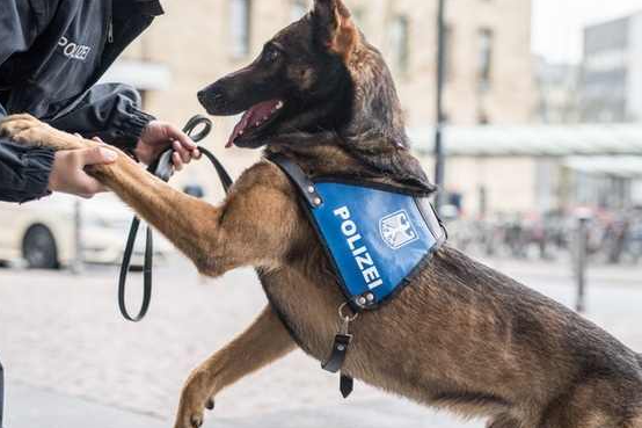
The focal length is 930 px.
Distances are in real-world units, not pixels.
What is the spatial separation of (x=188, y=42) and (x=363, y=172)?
3107 cm

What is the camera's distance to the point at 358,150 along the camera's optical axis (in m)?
2.81

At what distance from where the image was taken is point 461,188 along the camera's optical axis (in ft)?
139

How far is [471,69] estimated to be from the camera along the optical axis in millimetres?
43564

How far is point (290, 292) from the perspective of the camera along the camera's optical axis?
2.80 m

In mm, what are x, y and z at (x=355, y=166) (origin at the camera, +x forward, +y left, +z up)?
(2786, -102, 142)

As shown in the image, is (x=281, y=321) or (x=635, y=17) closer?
(x=281, y=321)

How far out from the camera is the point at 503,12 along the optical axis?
147ft

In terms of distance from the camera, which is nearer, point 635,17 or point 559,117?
point 559,117

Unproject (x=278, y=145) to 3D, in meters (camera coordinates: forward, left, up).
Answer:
(2.82, 0.13, 0.21)

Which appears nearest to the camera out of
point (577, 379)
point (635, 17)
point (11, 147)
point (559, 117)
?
point (11, 147)

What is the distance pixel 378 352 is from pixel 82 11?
4.10ft

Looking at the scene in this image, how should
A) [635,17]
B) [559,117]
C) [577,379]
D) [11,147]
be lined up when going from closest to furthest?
[11,147], [577,379], [559,117], [635,17]

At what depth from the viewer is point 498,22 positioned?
146 ft

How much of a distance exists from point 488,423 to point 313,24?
4.38 ft

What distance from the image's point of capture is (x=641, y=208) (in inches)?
1457

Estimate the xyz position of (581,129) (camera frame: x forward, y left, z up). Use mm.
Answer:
(25723, -7188, 2337)

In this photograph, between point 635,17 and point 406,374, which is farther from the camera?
point 635,17

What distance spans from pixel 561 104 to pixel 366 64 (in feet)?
146

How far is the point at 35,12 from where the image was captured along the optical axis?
2.22 meters

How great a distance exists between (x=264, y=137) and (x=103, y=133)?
1.75ft

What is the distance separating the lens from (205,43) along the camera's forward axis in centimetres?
3334

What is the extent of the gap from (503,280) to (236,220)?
35.4 inches
